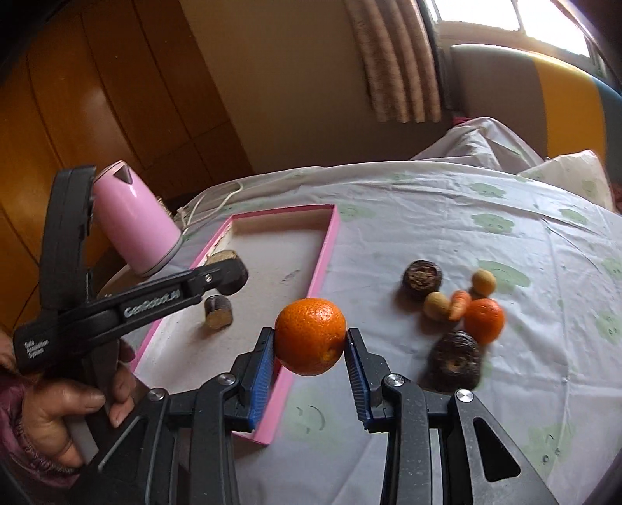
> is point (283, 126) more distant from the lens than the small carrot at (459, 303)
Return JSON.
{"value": true}
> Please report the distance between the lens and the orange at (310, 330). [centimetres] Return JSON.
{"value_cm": 10.9}
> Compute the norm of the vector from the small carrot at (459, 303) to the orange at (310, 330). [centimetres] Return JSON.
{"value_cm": 14.5}
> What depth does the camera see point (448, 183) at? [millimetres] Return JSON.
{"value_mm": 339}
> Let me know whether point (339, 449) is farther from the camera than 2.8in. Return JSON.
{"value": true}
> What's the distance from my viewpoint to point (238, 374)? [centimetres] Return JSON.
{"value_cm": 8.3}
